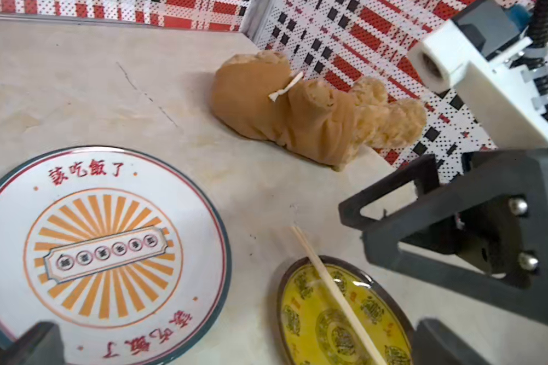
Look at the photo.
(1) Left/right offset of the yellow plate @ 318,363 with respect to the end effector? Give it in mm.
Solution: Right by 69 millimeters.
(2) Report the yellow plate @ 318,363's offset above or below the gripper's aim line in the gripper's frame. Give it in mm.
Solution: Down by 212 millimeters.
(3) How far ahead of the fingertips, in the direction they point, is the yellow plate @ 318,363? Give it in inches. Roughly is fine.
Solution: Roughly 5 inches.
